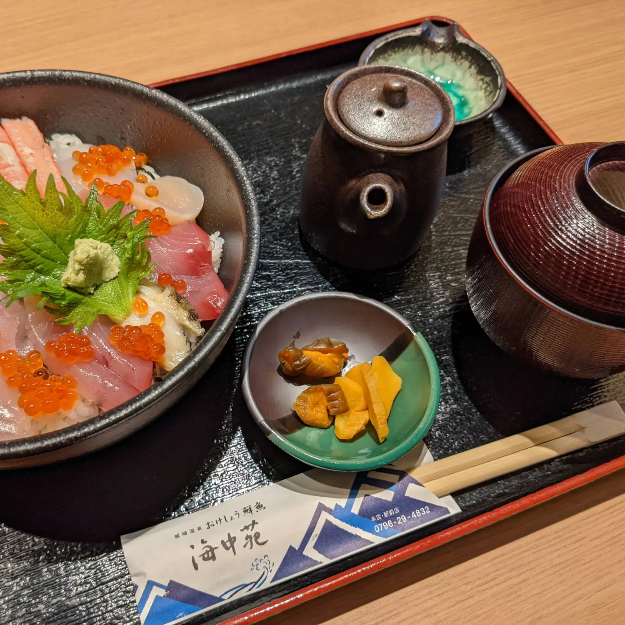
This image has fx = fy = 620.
[request] From where this photo was taken, how far away is the pot lid @ 389,109? Tell me briefly.
[reply] About 0.257 metres.
[request] From where this photo was taken, how far away is the wooden chopsticks? Tell me briefly.
[reply] About 0.261 metres.
[request] From where this photo was taken, how far away is the small green pickle dish? Tell me briefly.
[reply] About 0.287 metres.
